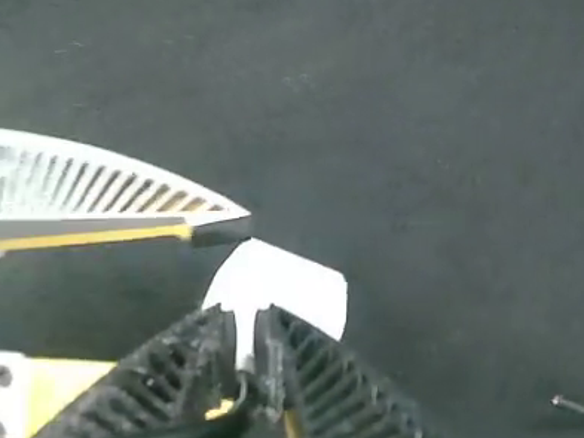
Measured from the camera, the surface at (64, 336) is 28.5 cm away.
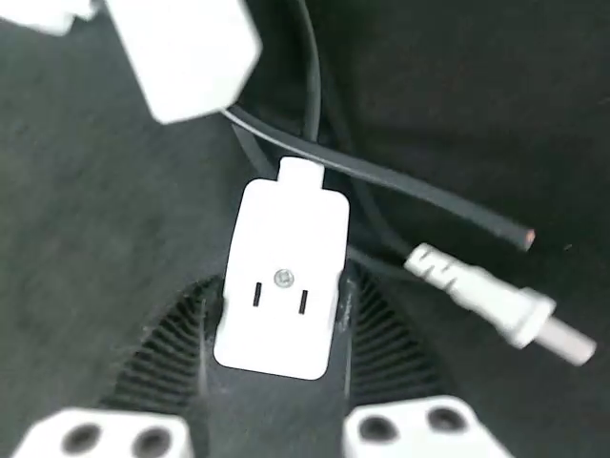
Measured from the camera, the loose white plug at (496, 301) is 12.4 cm away.
